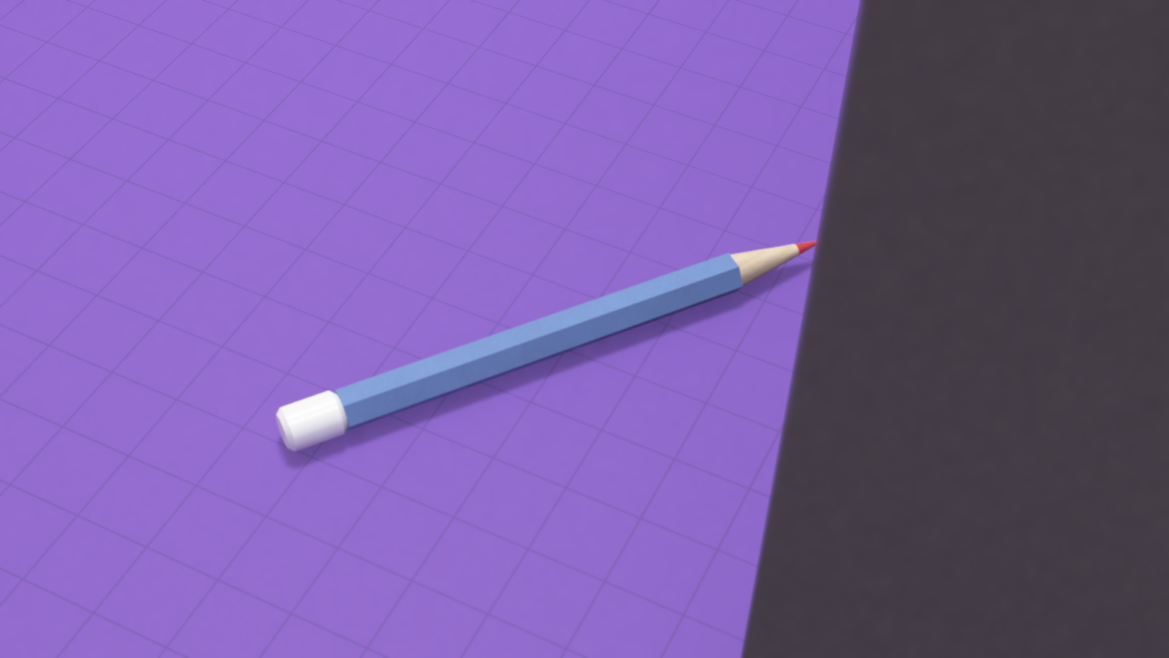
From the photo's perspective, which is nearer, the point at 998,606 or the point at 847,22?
the point at 998,606

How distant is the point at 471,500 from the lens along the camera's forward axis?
288mm

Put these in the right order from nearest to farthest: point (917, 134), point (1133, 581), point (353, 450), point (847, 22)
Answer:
point (917, 134) → point (1133, 581) → point (353, 450) → point (847, 22)

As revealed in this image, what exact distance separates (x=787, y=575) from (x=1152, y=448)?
0.174ft

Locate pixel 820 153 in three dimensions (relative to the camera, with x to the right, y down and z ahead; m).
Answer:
(0.051, -0.038, 0.351)

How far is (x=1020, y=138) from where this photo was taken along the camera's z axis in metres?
0.137

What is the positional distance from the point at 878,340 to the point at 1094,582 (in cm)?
3.8

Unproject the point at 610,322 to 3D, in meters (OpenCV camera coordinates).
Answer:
(0.005, -0.001, 0.308)

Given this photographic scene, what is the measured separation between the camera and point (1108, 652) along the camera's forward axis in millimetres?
180

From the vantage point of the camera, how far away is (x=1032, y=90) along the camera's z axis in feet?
0.439

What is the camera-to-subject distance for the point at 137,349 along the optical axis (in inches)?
12.18

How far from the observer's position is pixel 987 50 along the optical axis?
0.133 m

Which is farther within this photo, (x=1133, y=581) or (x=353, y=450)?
(x=353, y=450)

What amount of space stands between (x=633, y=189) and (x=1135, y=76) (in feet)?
0.709

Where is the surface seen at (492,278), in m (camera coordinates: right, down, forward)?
(-0.018, -0.010, 0.324)

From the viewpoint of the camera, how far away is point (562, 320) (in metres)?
0.306

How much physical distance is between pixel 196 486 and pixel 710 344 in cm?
9.9

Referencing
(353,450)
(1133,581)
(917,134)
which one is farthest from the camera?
(353,450)

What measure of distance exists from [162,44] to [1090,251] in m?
0.274

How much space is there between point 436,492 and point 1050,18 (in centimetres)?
18.0

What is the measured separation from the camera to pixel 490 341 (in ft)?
0.992

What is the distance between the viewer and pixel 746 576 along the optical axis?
0.913 feet

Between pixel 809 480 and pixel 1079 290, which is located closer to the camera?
pixel 1079 290
